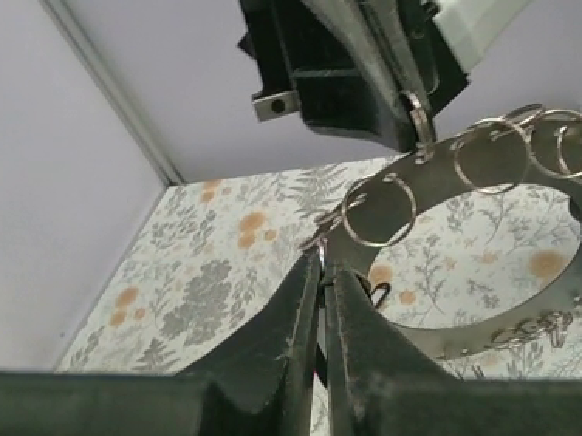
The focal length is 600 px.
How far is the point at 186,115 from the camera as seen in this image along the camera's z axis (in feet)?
3.48

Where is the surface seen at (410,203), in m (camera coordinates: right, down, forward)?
(0.037, -0.005, 0.181)

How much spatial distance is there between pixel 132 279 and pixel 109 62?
0.37 metres

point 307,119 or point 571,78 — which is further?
point 571,78

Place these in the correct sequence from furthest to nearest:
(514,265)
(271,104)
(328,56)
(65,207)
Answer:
(65,207)
(514,265)
(271,104)
(328,56)

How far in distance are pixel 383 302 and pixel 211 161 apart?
521 mm

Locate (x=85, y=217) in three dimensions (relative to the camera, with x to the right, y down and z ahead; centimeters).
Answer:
(-33.0, -0.2, 99.3)

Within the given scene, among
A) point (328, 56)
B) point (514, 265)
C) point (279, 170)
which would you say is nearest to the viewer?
point (328, 56)

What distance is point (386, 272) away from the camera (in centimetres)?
75.8

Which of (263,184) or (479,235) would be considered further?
(263,184)

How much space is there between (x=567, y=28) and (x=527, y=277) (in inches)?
13.83

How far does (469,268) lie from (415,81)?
56.8 cm

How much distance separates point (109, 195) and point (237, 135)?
0.24 meters

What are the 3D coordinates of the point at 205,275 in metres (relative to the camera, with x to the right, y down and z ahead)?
(-0.125, 0.085, 0.901)

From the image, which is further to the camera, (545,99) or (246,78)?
(246,78)

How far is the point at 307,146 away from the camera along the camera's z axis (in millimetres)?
1029

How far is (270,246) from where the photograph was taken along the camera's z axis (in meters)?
0.89

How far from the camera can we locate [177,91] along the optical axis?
1029 millimetres

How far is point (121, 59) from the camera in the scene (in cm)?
101.2

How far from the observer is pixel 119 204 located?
3.487 feet

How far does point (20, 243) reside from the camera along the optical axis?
88.2 cm

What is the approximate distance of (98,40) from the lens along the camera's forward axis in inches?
39.22

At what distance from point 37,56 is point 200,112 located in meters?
0.27
